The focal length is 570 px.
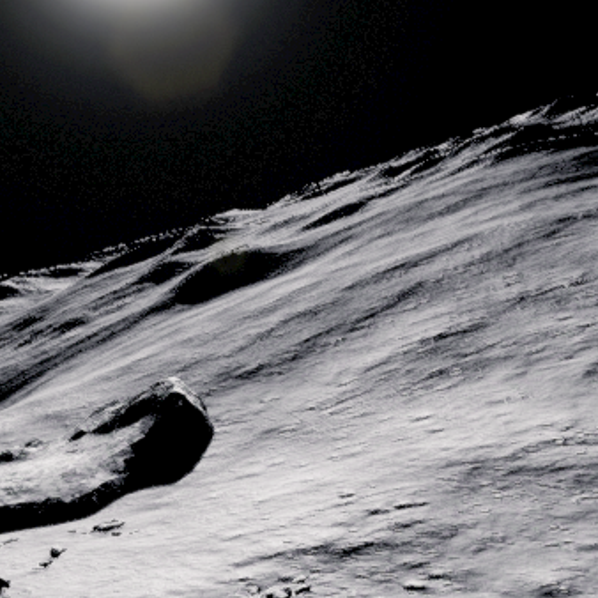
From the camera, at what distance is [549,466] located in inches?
1001

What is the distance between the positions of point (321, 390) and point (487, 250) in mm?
39508

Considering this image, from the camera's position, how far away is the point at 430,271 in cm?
8062

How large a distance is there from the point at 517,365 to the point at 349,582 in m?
26.2

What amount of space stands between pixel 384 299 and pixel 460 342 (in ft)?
83.0

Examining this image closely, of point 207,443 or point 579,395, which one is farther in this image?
point 207,443

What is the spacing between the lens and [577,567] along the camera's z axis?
18.3 meters

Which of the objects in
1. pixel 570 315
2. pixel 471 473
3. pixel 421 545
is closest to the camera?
pixel 421 545

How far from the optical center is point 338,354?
61172 mm

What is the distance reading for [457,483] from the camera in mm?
25431

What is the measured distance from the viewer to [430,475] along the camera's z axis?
1064 inches

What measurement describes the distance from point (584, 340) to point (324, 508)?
2556 centimetres

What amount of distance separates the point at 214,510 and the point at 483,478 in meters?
13.7

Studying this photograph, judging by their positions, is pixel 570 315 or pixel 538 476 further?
pixel 570 315

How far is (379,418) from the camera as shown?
129ft

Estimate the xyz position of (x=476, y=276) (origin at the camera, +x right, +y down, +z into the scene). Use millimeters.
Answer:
(20752, -2089, 69888)

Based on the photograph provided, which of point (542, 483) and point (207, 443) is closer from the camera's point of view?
point (542, 483)

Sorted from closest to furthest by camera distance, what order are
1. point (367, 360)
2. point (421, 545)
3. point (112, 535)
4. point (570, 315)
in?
point (421, 545) < point (112, 535) < point (570, 315) < point (367, 360)

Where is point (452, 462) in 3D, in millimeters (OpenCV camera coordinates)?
(7399, 8221, 27945)

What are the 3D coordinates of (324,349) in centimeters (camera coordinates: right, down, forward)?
(266, 618, 6494)

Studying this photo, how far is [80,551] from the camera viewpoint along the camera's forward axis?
26.4 meters

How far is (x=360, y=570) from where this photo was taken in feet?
65.9

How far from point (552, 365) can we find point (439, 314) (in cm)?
2247
